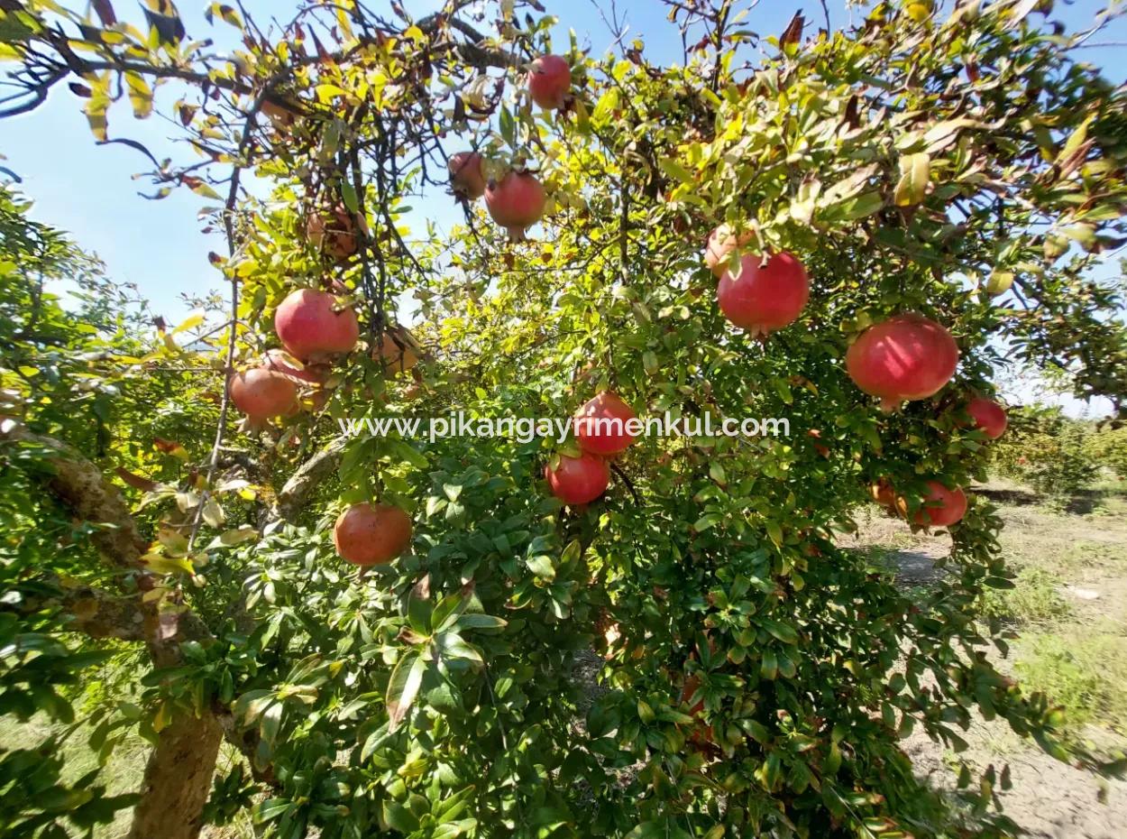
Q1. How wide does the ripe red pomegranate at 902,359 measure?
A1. I'd put it at 99 millimetres.

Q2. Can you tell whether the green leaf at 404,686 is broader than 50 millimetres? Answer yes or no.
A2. No.

